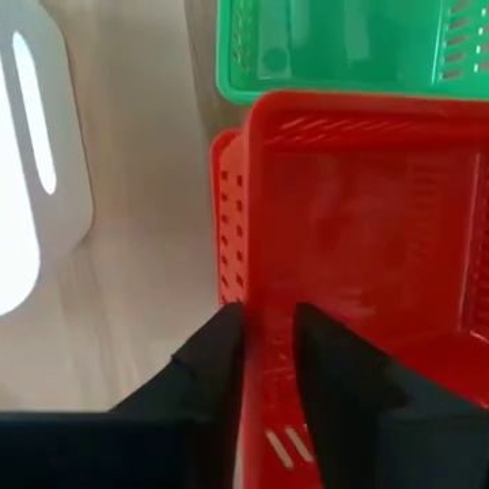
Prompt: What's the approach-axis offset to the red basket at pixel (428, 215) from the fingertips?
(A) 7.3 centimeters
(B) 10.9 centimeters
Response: A

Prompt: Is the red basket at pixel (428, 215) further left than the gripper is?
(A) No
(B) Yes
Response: A

